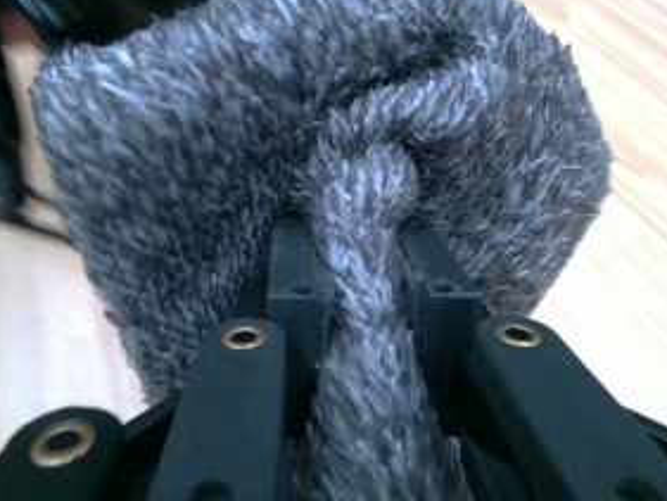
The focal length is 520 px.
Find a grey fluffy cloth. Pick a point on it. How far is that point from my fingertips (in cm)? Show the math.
Where the fingertips would meet: at (346, 246), depth ≈ 11.2 cm
Grey fluffy cloth: at (357, 96), depth ≈ 8.5 cm
Forward = object depth − fingertip depth = 8.5 − 11.2 = -2.7 cm
Right of the fingertips ≈ 0.0 cm
Down from the fingertips ≈ -2.6 cm
Total distance = √(forward² + right² + down²) = √((-2.7)² + 0.0² + (-2.6)²) = 3.7 cm
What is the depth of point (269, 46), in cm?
8.0
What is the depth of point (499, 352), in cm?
6.5
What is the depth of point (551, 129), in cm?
9.3
